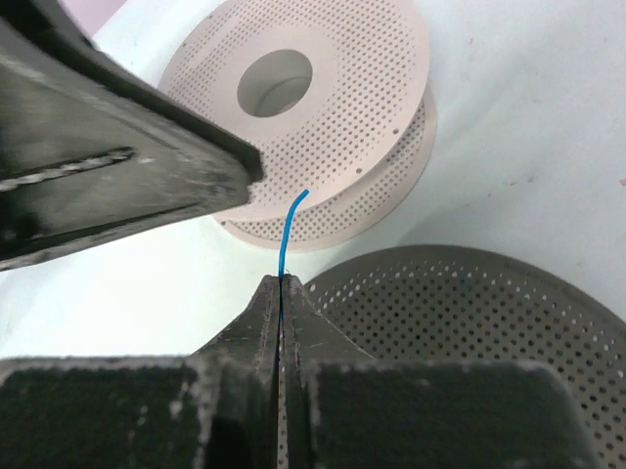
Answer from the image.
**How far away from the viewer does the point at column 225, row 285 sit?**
It's roughly 0.314 m from the lens.

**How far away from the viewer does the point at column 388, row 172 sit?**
It's roughly 0.300 m from the lens.

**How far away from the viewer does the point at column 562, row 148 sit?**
It's roughly 0.272 m from the lens.

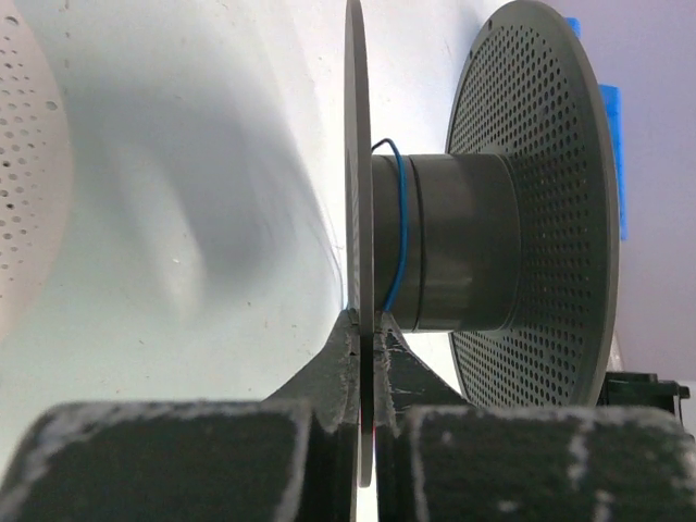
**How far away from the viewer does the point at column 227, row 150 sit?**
It's roughly 0.303 m from the lens.

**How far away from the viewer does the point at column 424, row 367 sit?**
It's roughly 0.095 m from the lens.

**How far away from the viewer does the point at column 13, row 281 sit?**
It's roughly 0.163 m from the lens.

